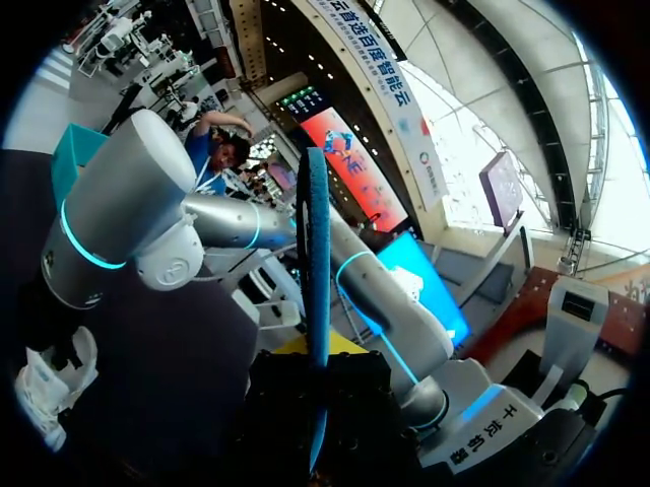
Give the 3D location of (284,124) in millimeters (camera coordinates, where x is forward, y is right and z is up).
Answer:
(7035, -1441, 4679)

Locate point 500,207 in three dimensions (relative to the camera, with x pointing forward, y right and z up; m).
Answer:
(1.481, 1.657, 0.386)

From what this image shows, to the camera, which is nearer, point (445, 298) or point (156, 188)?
point (156, 188)

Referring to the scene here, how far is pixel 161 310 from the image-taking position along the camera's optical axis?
47.3cm

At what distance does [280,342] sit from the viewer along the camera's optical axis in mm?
2900

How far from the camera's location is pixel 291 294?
2.16m

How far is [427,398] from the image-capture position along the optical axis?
31.6 cm

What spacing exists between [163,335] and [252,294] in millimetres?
2600

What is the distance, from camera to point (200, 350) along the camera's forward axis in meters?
0.52

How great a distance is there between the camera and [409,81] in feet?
17.80

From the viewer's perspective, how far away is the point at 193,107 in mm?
3404

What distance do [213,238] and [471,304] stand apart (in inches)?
114.34

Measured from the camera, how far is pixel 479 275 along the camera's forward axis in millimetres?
1740

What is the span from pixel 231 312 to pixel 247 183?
475.7 centimetres

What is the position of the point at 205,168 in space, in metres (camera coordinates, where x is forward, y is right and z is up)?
(1.148, -0.743, 0.504)

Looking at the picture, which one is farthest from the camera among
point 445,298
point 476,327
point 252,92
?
point 252,92

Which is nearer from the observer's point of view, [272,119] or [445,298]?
[445,298]

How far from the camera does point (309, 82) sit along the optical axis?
6.41 meters

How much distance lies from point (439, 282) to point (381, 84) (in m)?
6.95

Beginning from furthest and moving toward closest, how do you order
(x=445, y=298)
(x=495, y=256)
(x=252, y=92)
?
(x=252, y=92) → (x=495, y=256) → (x=445, y=298)

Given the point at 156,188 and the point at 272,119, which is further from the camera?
the point at 272,119

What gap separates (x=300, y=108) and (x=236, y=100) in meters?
2.54

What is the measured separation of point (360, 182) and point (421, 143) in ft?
9.05
